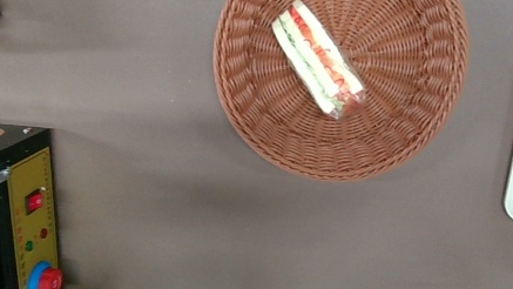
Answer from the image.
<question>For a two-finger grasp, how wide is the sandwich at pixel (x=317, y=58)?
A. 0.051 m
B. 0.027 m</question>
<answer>A.</answer>
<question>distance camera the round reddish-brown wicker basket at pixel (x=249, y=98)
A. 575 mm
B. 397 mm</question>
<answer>A.</answer>
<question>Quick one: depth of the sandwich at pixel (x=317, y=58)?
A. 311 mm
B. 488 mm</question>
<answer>B.</answer>
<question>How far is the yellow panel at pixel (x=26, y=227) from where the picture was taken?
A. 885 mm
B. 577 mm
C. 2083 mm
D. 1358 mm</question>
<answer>B.</answer>
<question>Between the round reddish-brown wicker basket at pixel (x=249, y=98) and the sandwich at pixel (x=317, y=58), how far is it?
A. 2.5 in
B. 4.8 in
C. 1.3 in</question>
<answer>B.</answer>
